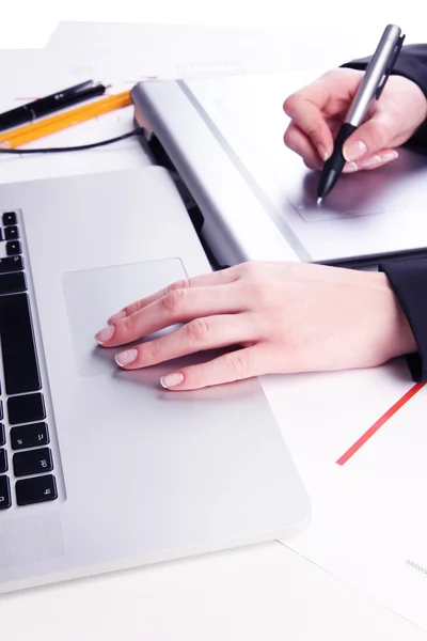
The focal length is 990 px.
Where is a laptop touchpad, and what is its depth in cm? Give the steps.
Position in the image: (108, 301)
Endpoints: (74, 349), (167, 259)
Apparent size = √((167 − 74)² + (349 − 259)²) = 129 px
Real size ≈ 6.7 cm
Depth = focal length × real size ÷ apparent size = 990 × 6.7 ÷ 129 = 51.4 cm
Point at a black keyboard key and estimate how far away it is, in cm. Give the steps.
Position in the image: (36, 490)
Endpoints: (16, 494), (56, 486)
Apparent size = √((56 − 16)² + (494 − 486)²) = 41 px
Real size ≈ 1.7 cm
Depth = focal length × real size ÷ apparent size = 990 × 1.7 ÷ 41 = 41.0 cm
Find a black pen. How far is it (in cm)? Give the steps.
Position in the image: (362, 104)
Endpoints: (317, 202), (398, 27)
Apparent size = √((398 − 317)² + (202 − 27)²) = 193 px
Real size ≈ 11.8 cm
Depth = focal length × real size ÷ apparent size = 990 × 11.8 ÷ 193 = 60.5 cm
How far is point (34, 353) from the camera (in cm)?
47.0
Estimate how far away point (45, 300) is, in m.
0.501
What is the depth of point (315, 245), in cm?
52.7
